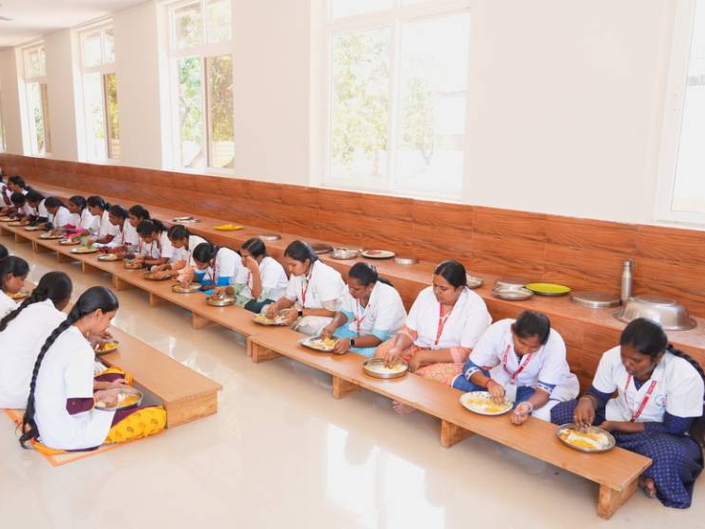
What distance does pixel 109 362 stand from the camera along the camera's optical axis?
407cm

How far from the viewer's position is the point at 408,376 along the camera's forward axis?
3838mm

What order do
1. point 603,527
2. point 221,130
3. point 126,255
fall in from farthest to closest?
point 221,130 > point 126,255 > point 603,527

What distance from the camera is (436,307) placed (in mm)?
4171

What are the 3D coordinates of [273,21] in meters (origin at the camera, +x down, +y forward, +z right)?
(-2.90, 7.20, -0.95)

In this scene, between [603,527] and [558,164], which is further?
[558,164]

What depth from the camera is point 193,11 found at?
8941 millimetres

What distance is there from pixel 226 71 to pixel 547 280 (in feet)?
18.8

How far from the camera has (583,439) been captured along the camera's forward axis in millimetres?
3035

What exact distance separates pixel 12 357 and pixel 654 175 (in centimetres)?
436

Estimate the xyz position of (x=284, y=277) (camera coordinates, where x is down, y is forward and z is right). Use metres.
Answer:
(0.12, 5.61, -0.63)

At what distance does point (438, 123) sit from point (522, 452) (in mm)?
3500

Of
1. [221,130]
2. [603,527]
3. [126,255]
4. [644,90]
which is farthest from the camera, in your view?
[221,130]

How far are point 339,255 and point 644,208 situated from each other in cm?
281

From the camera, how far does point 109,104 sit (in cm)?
1150

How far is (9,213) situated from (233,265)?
7017 mm

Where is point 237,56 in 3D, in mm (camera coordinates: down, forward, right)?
(-2727, 7905, -1509)

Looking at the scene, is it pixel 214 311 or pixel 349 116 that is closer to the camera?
pixel 214 311

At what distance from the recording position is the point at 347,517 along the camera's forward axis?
9.35 ft

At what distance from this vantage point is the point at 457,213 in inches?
216

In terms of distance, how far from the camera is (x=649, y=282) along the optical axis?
4.23 metres

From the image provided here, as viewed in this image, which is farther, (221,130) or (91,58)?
(91,58)

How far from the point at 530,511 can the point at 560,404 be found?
0.81 m
